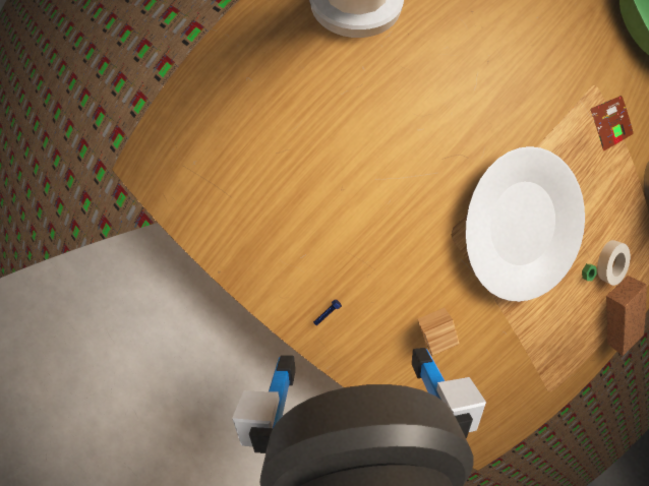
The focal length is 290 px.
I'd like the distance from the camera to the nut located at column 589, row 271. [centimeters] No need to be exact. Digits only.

26

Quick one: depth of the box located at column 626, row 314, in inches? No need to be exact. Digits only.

9

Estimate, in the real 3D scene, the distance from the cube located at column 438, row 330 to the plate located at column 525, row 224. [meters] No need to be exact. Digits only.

0.14

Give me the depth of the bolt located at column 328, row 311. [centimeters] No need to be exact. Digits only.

28

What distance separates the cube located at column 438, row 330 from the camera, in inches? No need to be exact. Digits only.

10

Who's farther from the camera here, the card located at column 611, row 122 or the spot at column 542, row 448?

spot at column 542, row 448

